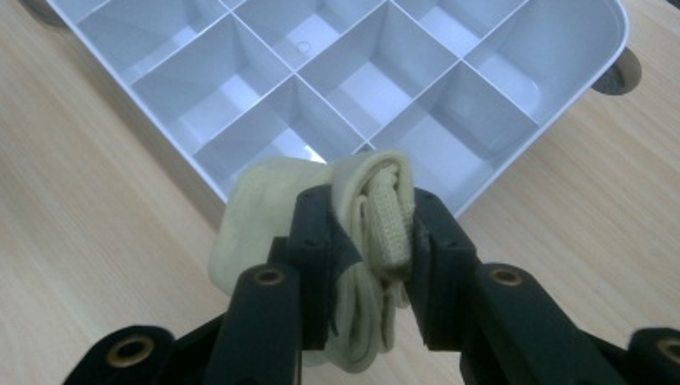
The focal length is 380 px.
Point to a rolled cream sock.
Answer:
(257, 217)

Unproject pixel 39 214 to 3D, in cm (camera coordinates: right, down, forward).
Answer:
(-21.4, 1.5, 26.1)

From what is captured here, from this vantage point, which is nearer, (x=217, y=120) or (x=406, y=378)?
(x=406, y=378)

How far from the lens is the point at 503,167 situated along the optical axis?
0.186 metres

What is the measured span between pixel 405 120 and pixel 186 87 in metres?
0.150

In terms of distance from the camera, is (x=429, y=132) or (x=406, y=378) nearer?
(x=406, y=378)

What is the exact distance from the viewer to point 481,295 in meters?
0.065

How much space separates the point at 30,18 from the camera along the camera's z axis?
0.983ft

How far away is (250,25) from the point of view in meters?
0.256

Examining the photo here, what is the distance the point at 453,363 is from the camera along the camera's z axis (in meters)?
0.238

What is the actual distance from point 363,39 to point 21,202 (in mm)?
268

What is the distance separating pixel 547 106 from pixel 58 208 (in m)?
0.353

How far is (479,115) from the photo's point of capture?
247 mm

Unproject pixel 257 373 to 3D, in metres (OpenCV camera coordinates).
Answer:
(-0.010, 0.023, 0.047)

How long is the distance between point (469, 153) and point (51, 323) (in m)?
0.305

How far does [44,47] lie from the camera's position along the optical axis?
0.963 feet

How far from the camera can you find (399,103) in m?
0.277

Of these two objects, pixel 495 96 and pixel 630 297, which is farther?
pixel 630 297
